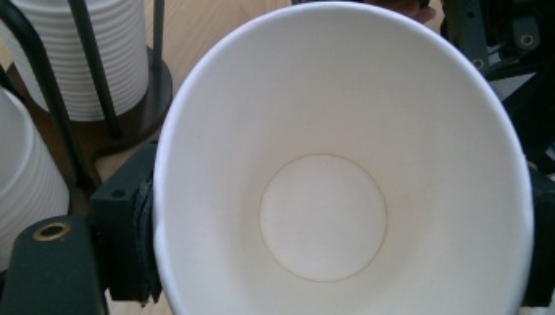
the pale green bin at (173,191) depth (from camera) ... no pale green bin in view
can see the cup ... yes
